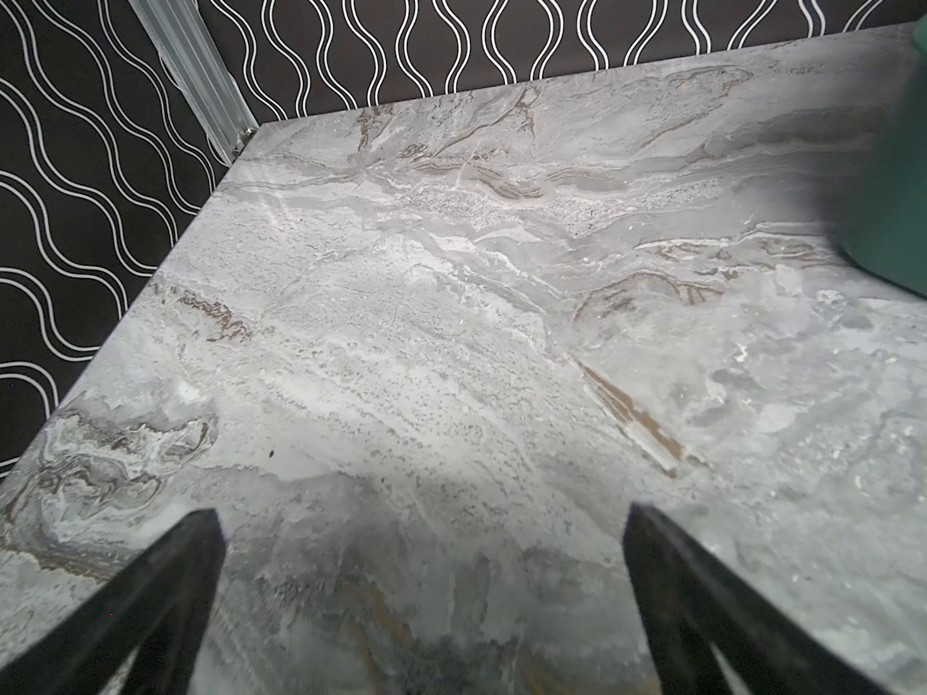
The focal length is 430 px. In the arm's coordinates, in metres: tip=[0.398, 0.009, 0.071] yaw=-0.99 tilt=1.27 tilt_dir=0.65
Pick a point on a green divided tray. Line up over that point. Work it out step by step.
Green divided tray: at (911, 242)
Going straight down, the gripper lands at: (460, 608)
Offset right in the image: about 0.180 m
Offset up in the image: about 0.094 m
Image right, in the arm's axes = (cos(yaw), sin(yaw)) = (cos(-0.99), sin(-0.99)) = (0.549, -0.836)
Image up, in the arm's axes = (-sin(yaw), cos(yaw)) = (0.836, 0.549)
Move = offset right * image right + offset up * image up = 0.180 * (0.549, -0.836) + 0.094 * (0.836, 0.549) = (0.177, -0.099) m
New position = tip + move = (0.398, 0.009) + (0.177, -0.099) = (0.575, -0.090) m
Length of the move = sqrt(0.177^2 + (-0.099)^2) = 0.203 m
Lined up before the move (within 0.02 m)? 0.203 >= 0.02, so no
